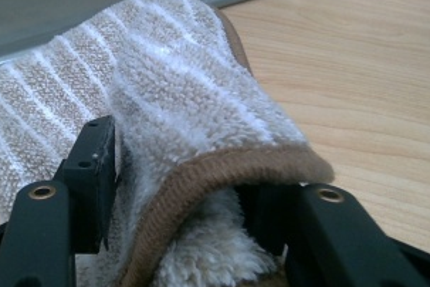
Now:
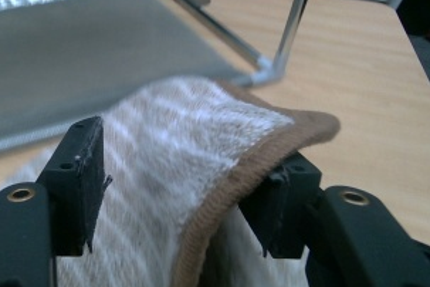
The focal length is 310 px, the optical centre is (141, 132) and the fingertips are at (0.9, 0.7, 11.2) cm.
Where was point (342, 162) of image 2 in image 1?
[347, 91]
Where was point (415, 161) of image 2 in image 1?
[428, 90]
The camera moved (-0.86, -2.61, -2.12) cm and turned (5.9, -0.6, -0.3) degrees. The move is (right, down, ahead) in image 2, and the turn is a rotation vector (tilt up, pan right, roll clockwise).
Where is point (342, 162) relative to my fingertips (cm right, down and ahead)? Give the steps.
Match in image 1: (347, 91)
Lens distortion: small
With the camera's turn undone = (347, 91) rotated by (-5.9, 0.6, 0.3) degrees = (350, 124)
Shift in y = 124 − 162 = -38 px
Pixels from centre = 124 − 132 = -8 px
Depth = (focal length × move down − pixels from centre × move ahead) / shift = (310 × (-2.61) − (-8) × (-2.12)) / (-38) = (-809.1 − 16.96) / (-38) = -826.06 / (-38) = 21.7 cm
Right of the camera ≈ 14.3 cm
Down from the camera ≈ 2.2 cm
From the fingertips = (right, down, depth) − fingertips = (14.3, 2.2, 21.7) − (0.9, 0.7, 11.2) = (13.4, 1.5, 10.5) cm
Between the fingers? no
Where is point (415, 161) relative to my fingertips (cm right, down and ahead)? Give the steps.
Match in image 1: (428, 90)
Lens distortion: small
With the camera's turn undone = (428, 90) rotated by (-5.9, 0.6, 0.3) degrees = (432, 123)
Shift in y = 123 − 161 = -38 px
Pixels from centre = 123 − 132 = -9 px
Depth = (focal length × move down − pixels from centre × move ahead) / shift = (310 × (-2.61) − (-9) × (-2.12)) / (-38) = (-809.1 − 19.08) / (-38) = -828.18 / (-38) = 21.8 cm
Right of the camera ≈ 19.5 cm
Down from the camera ≈ 2.1 cm
From the fingertips = (right, down, depth) − fingertips = (19.5, 2.1, 21.8) − (0.9, 0.7, 11.2) = (18.6, 1.4, 10.6) cm
Between the fingers? no
